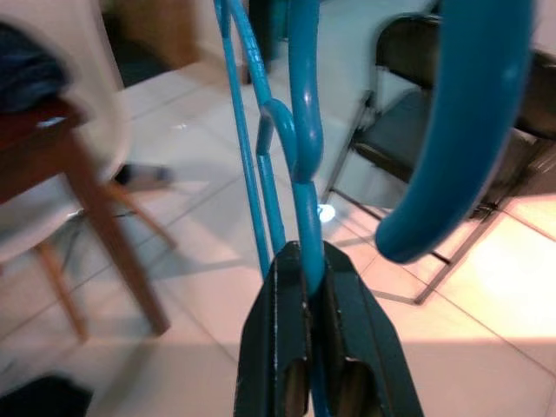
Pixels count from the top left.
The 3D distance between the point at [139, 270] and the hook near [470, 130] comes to 741 mm.
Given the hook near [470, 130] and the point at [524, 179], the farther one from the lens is the point at [524, 179].
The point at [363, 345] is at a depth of 67 mm.
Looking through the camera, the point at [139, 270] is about 718 mm away.
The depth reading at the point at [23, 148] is 390 mm.
